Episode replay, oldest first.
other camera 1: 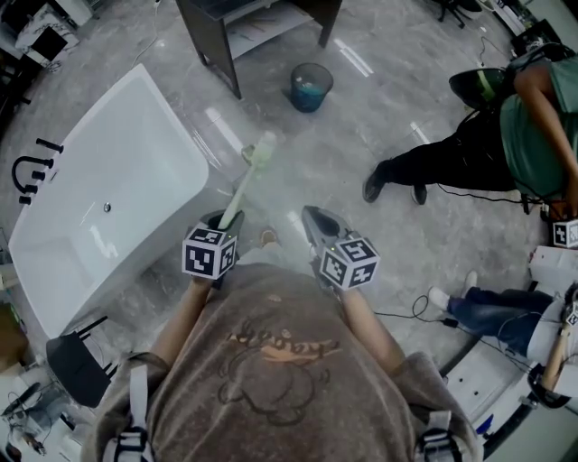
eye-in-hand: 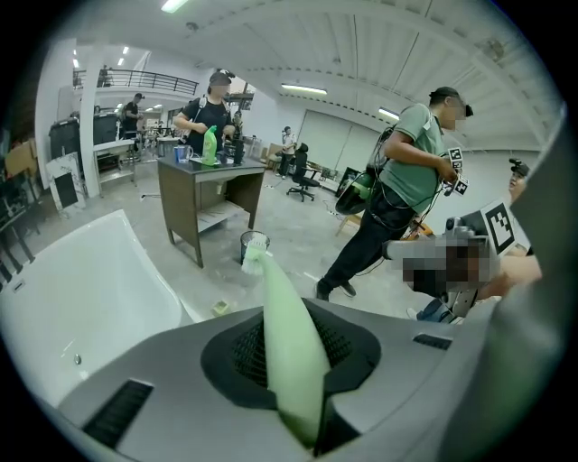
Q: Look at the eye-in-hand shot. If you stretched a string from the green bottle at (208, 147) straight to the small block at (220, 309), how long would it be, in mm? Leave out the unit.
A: 942
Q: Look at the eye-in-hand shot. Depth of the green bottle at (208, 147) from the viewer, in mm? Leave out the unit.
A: 640
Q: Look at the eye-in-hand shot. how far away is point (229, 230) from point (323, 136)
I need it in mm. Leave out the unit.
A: 4623
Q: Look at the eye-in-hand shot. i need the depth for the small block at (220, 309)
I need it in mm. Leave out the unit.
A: 697
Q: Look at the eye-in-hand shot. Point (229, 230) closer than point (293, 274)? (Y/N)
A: N
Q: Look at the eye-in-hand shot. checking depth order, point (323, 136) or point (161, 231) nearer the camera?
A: point (161, 231)
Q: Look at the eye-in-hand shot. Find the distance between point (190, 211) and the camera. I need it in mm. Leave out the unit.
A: 705
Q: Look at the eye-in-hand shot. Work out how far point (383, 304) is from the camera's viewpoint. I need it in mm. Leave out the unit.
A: 1155
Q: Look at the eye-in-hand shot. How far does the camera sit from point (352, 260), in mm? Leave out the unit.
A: 824
